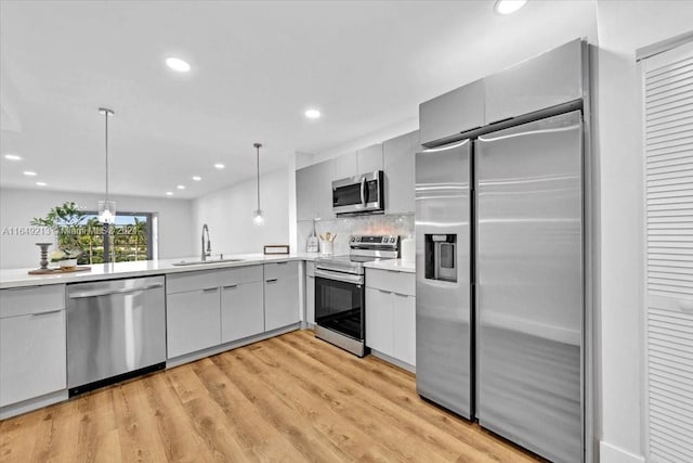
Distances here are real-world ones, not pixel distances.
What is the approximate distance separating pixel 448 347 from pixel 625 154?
145 centimetres

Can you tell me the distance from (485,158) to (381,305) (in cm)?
161

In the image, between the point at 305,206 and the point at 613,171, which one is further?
the point at 305,206

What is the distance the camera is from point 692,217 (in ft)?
4.03

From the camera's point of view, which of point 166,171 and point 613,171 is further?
point 166,171

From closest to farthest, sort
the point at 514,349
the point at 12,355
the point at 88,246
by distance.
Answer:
the point at 514,349 → the point at 12,355 → the point at 88,246

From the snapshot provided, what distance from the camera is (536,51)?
2010mm

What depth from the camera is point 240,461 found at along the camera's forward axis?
1.62 meters

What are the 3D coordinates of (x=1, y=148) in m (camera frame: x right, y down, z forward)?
(-4.45, -1.08, 3.82)

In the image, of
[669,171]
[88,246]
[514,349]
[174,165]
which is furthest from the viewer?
[88,246]

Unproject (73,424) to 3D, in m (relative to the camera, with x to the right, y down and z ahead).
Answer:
(-1.81, 1.28, 1.96)

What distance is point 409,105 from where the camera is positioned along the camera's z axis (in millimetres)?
2908

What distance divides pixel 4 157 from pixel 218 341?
172 inches

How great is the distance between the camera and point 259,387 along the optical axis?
2.41m

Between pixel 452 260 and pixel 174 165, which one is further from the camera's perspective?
pixel 174 165

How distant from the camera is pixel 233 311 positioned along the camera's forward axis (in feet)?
10.5

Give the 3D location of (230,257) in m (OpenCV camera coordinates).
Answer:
(-1.56, 0.35, 3.96)

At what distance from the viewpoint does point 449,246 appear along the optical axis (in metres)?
2.08

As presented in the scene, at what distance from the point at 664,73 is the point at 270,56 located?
6.96ft

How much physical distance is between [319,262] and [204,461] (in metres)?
2.12

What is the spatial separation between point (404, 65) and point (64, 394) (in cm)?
356

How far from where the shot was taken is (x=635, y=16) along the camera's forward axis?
139cm

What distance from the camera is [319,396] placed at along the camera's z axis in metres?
2.26
